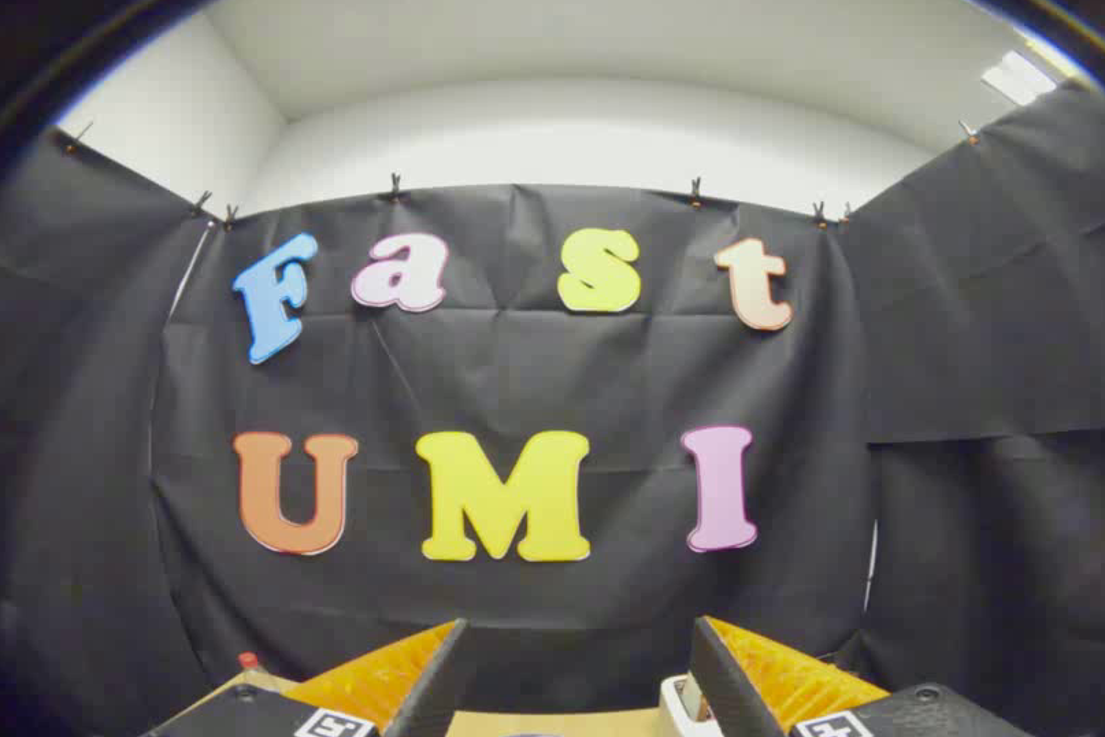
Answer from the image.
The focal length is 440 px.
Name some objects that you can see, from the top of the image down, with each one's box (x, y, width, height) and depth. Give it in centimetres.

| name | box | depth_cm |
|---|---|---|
| black curtain | [153, 186, 718, 525] | 109.3 |
| yellow letter | [557, 229, 84, 83] | 107.5 |
| blue letter | [233, 233, 85, 131] | 95.6 |
| pink letter | [351, 233, 97, 79] | 99.7 |
| orange letter | [715, 238, 76, 92] | 113.5 |
| pink letter | [681, 426, 76, 126] | 93.8 |
| yellow letter | [415, 432, 175, 130] | 90.7 |
| orange letter | [234, 432, 125, 123] | 81.0 |

